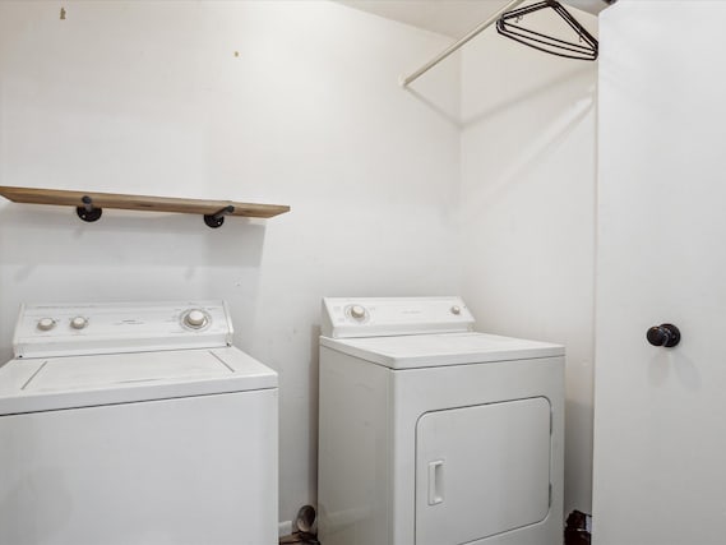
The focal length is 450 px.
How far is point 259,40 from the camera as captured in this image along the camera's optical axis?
1941mm

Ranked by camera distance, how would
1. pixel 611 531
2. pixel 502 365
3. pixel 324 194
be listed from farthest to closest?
pixel 324 194
pixel 502 365
pixel 611 531

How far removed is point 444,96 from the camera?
2403 mm

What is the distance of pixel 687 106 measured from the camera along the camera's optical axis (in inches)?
43.8

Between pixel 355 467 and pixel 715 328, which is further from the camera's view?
pixel 355 467

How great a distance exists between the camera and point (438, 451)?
1.43 metres

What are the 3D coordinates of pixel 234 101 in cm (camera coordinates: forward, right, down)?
(189, -55, -73)

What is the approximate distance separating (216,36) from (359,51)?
2.22 ft

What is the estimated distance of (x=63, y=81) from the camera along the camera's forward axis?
5.28ft

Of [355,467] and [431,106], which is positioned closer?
[355,467]

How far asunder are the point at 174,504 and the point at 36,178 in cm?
126

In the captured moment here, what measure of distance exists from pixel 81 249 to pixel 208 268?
0.46 m

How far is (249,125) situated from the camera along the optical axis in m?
1.92

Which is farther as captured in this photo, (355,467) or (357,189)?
(357,189)

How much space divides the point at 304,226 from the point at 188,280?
555 mm

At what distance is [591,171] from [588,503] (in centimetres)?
126

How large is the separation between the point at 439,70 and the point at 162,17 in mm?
1348

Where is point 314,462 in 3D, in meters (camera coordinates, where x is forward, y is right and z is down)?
(2.01, -0.22, 0.85)

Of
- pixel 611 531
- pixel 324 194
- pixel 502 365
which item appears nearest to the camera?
pixel 611 531

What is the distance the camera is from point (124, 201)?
152 centimetres

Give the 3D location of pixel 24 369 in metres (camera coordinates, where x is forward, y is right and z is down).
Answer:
(1.23, -0.95, 0.27)

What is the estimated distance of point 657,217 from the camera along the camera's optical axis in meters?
1.17

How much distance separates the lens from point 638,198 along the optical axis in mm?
1206
